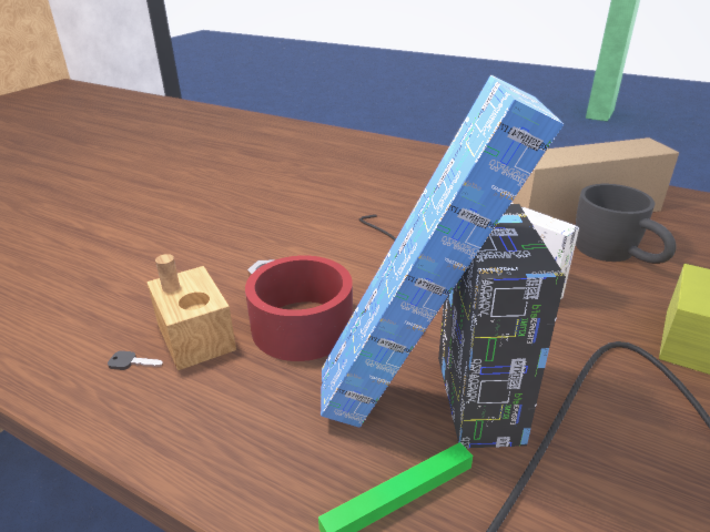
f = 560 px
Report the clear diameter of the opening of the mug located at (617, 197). 0.06 m
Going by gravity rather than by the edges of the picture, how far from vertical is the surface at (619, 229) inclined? 3°
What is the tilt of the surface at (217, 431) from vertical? 90°
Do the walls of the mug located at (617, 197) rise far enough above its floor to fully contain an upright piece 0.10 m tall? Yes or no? no
